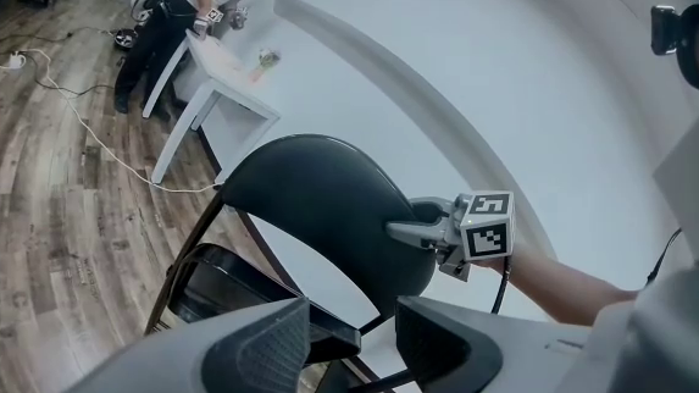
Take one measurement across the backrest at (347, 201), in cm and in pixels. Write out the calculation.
Real size: about 17.9 cm
Endpoints: (314, 249), (375, 164)
Size in pixels = sqrt((375 - 314)^2 + (249 - 164)^2) = 105 px
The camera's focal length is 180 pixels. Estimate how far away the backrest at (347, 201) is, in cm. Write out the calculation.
Distance from the camera = focal length * real size / size in pixels = 180 * 17.9 / 105 = 30.7 cm
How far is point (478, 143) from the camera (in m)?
0.838
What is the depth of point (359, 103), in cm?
105.4
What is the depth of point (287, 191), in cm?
27.8
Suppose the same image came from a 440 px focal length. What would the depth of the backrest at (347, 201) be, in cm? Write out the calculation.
Distance from the camera = focal length * real size / size in pixels = 440 * 17.9 / 105 = 75.0 cm
